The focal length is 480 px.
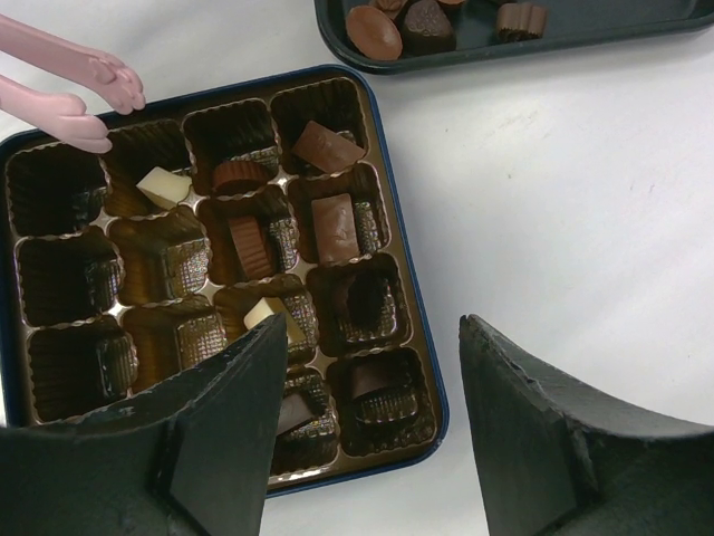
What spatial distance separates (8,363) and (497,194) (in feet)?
0.818

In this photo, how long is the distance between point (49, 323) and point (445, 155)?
0.713 feet

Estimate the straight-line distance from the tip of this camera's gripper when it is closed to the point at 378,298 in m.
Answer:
0.097

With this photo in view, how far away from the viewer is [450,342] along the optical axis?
0.842ft

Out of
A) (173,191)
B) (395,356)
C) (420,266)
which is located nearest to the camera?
(395,356)

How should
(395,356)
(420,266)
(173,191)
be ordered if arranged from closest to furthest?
(395,356) → (173,191) → (420,266)

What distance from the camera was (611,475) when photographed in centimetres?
5.1

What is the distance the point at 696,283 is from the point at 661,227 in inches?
1.39

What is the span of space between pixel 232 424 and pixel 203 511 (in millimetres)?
18

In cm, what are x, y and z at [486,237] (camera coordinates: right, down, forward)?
(7.2, -1.7, 26.4)

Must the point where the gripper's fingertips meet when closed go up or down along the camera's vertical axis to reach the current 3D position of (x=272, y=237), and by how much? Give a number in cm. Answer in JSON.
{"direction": "up", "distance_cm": 3.3}

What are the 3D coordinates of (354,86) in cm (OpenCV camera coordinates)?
(-0.1, -8.4, 22.4)

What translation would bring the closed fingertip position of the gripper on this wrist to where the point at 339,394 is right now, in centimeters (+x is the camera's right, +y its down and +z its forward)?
(-1.2, 4.0, 6.9)

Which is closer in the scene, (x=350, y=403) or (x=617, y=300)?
(x=350, y=403)

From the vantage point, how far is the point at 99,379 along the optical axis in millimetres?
248

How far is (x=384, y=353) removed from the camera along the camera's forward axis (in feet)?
0.705

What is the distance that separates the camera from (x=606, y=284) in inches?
10.07

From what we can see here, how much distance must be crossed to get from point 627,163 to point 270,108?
197 millimetres

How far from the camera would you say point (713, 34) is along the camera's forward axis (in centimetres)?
27.2

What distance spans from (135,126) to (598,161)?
24.3cm

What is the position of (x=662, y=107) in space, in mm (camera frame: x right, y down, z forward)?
(175, -92, 268)

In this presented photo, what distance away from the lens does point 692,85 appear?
0.269m

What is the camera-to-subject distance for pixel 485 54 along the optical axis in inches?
10.20

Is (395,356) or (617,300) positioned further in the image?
(617,300)

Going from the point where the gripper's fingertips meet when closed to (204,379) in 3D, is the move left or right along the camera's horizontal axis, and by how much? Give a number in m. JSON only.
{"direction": "left", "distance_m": 0.034}

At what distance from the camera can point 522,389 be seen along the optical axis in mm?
86

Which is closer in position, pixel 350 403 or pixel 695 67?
pixel 350 403
